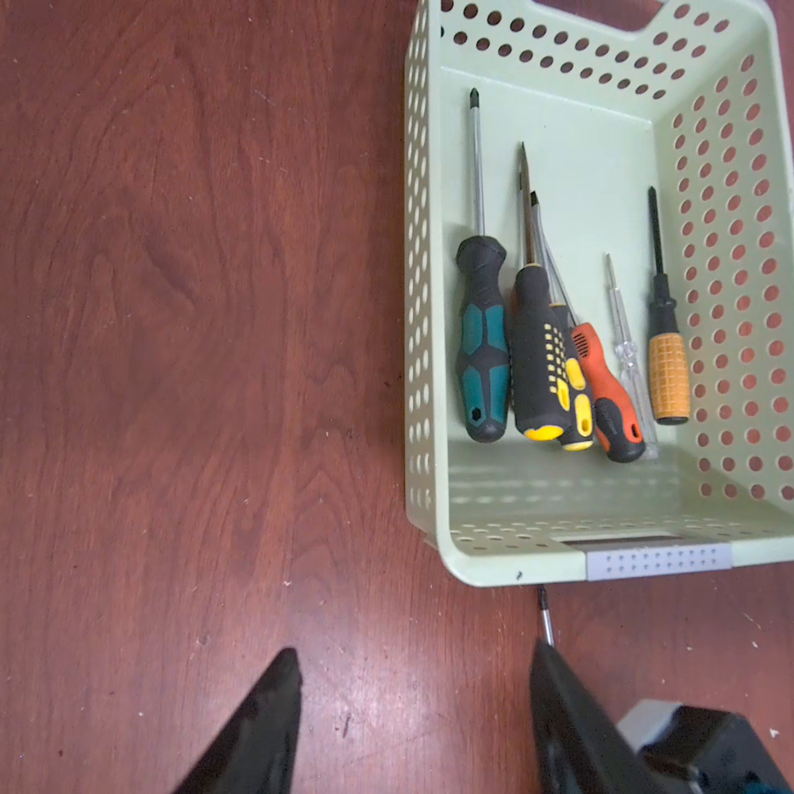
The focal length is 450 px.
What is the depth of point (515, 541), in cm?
20.4
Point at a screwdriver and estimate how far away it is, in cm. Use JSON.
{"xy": [480, 255], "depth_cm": 25.4}
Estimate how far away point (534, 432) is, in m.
0.227
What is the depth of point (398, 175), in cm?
27.2
